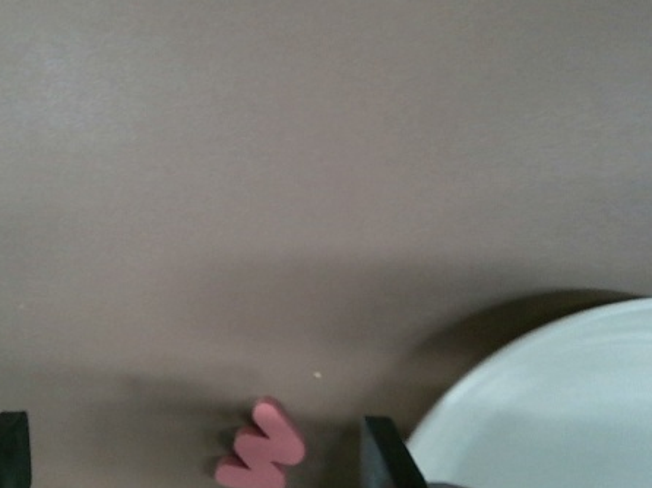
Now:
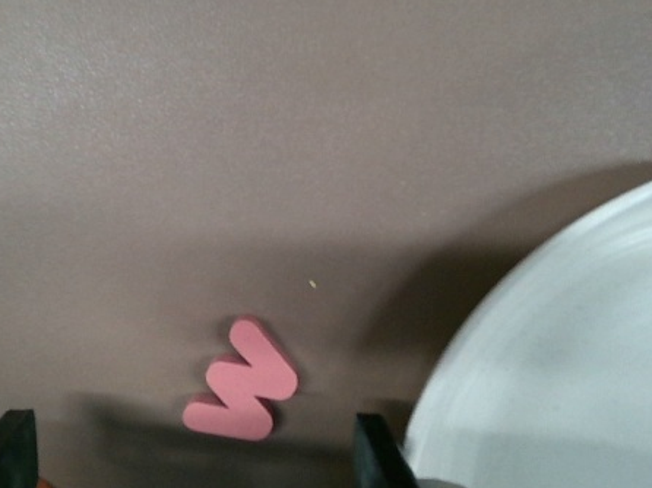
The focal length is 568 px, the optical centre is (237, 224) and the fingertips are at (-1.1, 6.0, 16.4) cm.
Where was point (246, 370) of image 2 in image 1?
[265, 441]
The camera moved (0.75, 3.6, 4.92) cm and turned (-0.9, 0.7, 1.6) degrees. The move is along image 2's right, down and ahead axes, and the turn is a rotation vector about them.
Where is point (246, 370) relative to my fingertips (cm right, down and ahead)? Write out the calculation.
Same point in image 1: (265, 441)
Lens distortion: small
With the camera's turn undone = (265, 441) rotated by (0.9, -0.7, -1.6) degrees = (264, 430)
Shift in y = 430 - 370 = 60 px
Pixels from centre = 430 - 224 = 206 px
Depth = (focal length * move down - pixels from centre * move ahead) / shift = (568 * 3.6 - 206 * 4.92) / 60 = (2044.8 - 1013.52) / 60 = 1031.28 / 60 = 17.2 cm
Right of the camera = (x - centre x) * depth / focal length = (246 - 237) * 17.2 / 568 = 0.3 cm
Down from the camera = (y - centre y) * depth / focal length = (370 - 224) * 17.2 / 568 = 4.4 cm
Offset = (right, down, depth) - fingertips = (0.3, 4.4, 17.2) - (-1.1, 6.0, 16.4) = (1.4, -1.6, 0.8) cm
If I closed now, would that point be between the fingertips? maybe
